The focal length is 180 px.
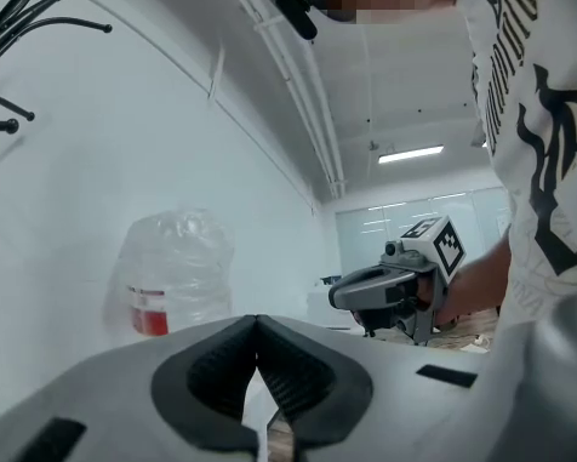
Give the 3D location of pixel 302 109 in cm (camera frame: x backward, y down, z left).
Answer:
(-171.3, -125.2, -18.2)

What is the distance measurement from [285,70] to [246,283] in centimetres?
171.4

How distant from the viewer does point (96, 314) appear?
285 millimetres

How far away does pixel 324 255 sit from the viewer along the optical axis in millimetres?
3695

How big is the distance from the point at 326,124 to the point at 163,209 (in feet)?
6.764

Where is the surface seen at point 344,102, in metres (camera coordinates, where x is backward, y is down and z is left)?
(-2.680, -2.104, -1.004)

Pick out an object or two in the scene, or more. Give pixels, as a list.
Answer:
- water bottle [175,271]

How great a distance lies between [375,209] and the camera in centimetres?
399.7

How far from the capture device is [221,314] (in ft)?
1.287

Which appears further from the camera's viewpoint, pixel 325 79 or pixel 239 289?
pixel 325 79

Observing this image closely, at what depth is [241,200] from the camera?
3.507 feet

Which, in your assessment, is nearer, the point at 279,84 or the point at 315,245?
the point at 279,84

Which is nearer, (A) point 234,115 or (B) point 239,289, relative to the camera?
(B) point 239,289

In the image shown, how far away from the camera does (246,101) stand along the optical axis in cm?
129.6

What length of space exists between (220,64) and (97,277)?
142.3cm

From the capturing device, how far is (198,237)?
347 millimetres

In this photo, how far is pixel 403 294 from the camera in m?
0.209

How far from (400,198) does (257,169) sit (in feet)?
12.219
